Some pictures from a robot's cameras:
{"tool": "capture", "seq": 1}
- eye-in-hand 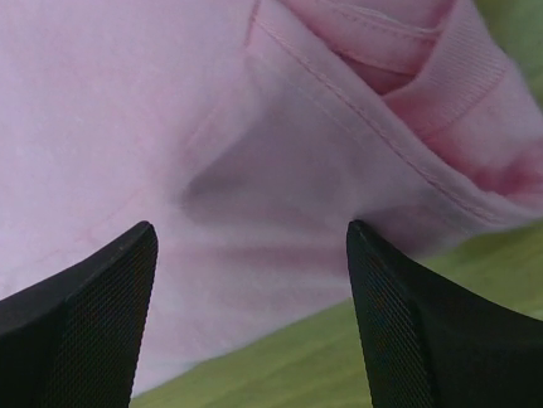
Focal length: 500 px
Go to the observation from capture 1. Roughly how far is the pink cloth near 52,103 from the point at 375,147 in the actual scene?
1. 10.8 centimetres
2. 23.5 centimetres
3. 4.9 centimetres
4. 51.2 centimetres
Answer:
1.
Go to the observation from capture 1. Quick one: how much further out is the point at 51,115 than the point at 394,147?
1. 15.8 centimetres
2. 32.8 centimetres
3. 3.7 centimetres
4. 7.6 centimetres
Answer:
3.
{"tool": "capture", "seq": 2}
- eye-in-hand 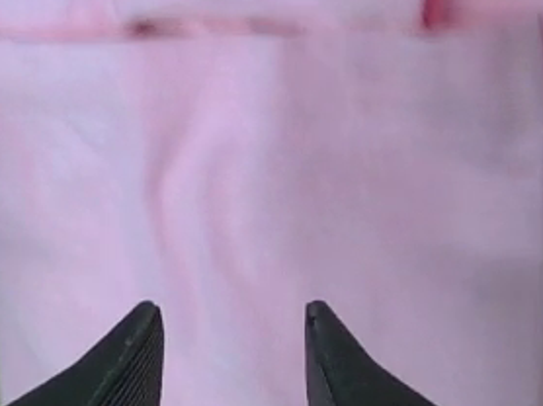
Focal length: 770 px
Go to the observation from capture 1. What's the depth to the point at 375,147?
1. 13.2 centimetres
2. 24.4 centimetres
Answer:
1.
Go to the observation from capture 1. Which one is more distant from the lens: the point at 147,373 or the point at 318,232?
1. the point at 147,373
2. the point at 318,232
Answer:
1.
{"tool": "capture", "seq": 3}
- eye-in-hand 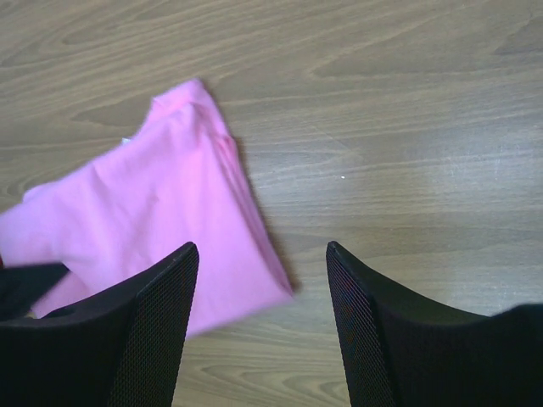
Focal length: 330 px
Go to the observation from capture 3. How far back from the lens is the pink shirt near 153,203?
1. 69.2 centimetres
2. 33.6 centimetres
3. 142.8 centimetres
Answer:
2.
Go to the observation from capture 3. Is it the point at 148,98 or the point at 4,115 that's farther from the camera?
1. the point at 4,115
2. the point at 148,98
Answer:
1.
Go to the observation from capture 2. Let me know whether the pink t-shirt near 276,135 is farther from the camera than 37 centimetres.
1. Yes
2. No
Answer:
2.
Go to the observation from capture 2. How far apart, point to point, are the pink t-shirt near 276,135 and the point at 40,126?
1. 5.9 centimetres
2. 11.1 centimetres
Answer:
2.
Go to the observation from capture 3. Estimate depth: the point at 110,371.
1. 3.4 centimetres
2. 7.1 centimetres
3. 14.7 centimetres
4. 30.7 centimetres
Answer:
2.
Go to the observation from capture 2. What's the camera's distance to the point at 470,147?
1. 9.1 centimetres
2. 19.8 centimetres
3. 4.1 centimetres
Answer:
2.
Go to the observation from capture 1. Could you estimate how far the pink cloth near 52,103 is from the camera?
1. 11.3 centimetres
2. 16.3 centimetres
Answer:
2.
